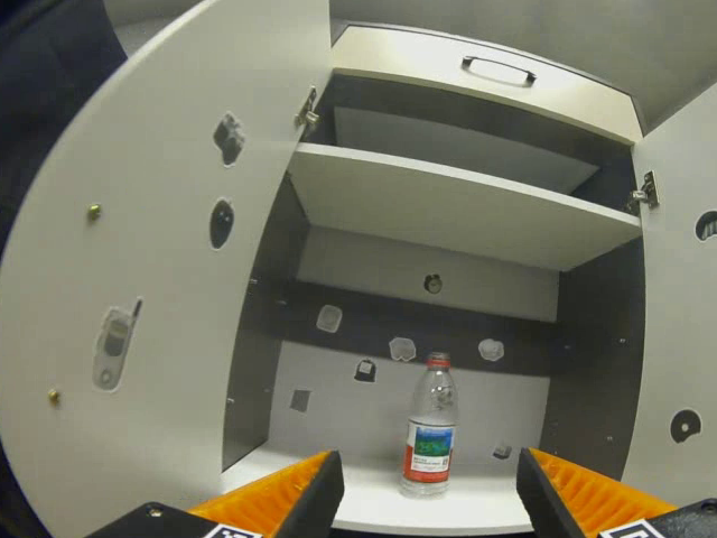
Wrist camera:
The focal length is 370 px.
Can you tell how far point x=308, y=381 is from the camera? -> About 564 millimeters.
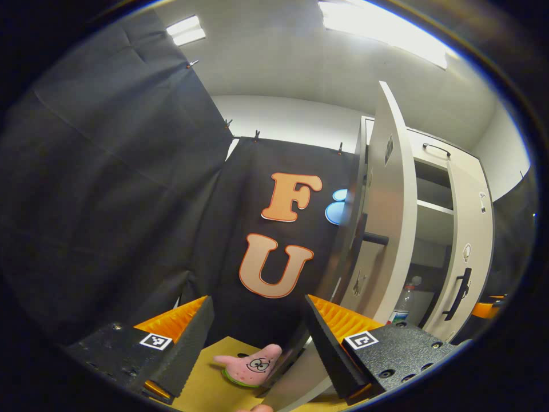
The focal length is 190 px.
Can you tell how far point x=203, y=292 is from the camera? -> About 744 millimeters.
